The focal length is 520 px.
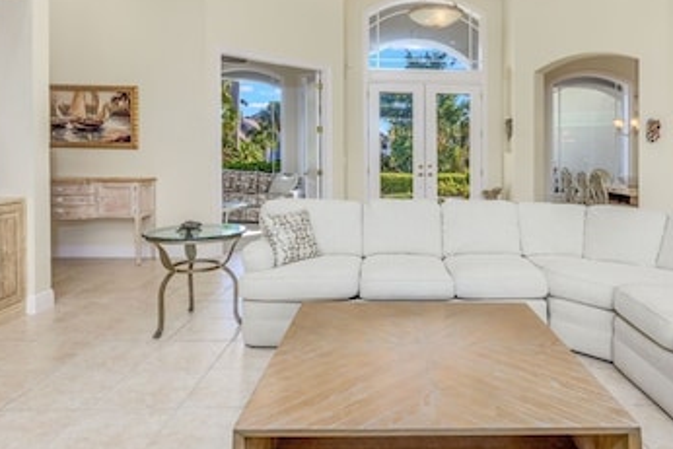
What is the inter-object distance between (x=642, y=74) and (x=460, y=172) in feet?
9.85

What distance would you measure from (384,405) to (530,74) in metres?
5.69

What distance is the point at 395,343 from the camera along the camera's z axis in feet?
8.12

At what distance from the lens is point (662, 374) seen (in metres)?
2.53

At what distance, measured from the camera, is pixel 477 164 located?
7812mm

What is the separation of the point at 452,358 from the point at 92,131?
540 centimetres

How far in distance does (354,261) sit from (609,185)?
17.5 ft

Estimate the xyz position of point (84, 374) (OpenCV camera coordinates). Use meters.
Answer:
(-1.44, 0.85, 3.33)

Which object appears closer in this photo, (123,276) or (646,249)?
(646,249)

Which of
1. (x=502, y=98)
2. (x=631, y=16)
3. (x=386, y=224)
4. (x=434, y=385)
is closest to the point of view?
(x=434, y=385)

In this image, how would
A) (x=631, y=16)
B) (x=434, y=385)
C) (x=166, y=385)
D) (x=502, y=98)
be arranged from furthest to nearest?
(x=502, y=98), (x=631, y=16), (x=166, y=385), (x=434, y=385)

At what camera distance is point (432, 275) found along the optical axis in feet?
11.5

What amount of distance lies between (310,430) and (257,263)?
2.04m

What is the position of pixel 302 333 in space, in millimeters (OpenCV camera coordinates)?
(-148, 519, 2630)

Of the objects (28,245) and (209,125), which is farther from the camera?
(209,125)

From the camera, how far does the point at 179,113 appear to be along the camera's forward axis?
6164mm

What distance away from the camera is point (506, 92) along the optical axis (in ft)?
24.3

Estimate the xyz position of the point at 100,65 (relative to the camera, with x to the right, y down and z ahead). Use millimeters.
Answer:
(-2659, -1847, 6213)

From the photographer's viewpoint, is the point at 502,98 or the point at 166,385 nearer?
the point at 166,385

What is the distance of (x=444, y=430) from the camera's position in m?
1.71

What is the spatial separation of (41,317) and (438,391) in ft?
11.7

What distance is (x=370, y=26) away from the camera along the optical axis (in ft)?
25.6

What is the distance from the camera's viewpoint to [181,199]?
626 centimetres
